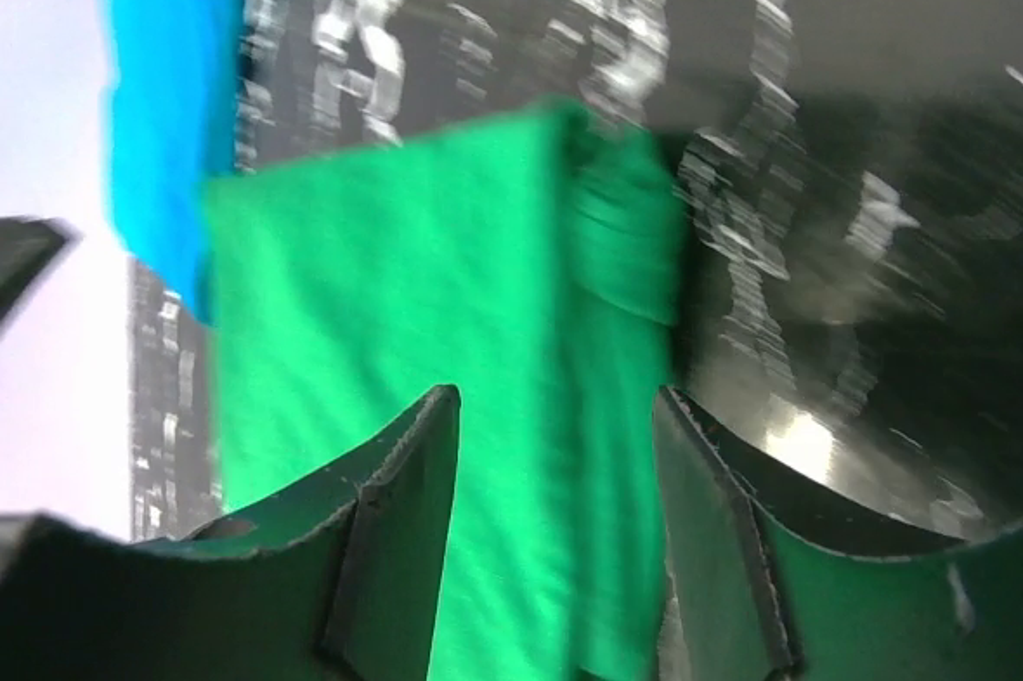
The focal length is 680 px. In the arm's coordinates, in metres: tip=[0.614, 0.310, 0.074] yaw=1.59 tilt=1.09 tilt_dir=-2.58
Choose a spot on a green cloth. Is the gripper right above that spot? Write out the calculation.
Green cloth: at (491, 255)
Spot straight below the gripper: (692, 382)
Error right in the picture ~ -0.044 m
Error up in the picture ~ 0.036 m
Picture right, in the arm's axes = (cos(yaw), sin(yaw)) = (cos(1.59), sin(1.59)) = (-0.019, 1.000)
Picture up, in the arm's axes = (-sin(yaw), cos(yaw)) = (-1.000, -0.019)
Move = error right * picture right + error up * picture up = -0.044 * (-0.019, 1.000) + 0.036 * (-1.000, -0.019) = (-0.035, -0.045) m
Goal = tip + move = (0.614, 0.310) + (-0.035, -0.045) = (0.579, 0.265) m
Distance to move = sqrt((-0.035)**2 + (-0.045)**2) = 0.057 m
Lined up (within 0.02 m)? 0.057 >= 0.02, so no
